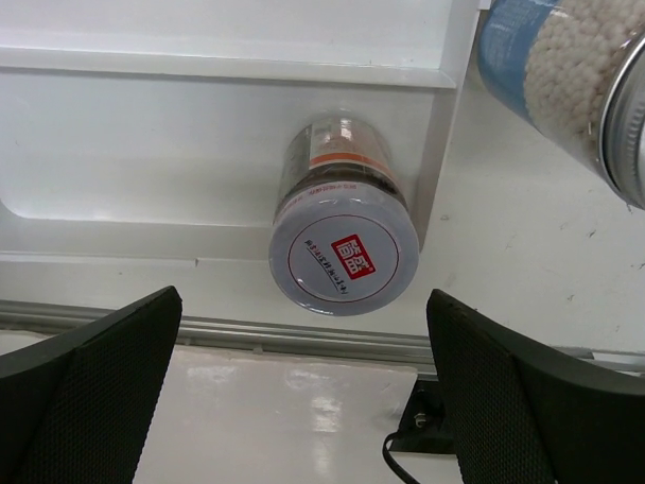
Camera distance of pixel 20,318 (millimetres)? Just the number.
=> 320
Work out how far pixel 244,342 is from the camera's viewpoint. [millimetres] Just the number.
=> 335
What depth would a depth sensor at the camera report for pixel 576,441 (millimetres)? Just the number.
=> 62
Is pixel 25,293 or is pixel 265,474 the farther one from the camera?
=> pixel 265,474
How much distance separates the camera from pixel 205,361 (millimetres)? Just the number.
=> 338
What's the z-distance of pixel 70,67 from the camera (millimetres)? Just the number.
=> 211
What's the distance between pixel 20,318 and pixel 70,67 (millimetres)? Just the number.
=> 214
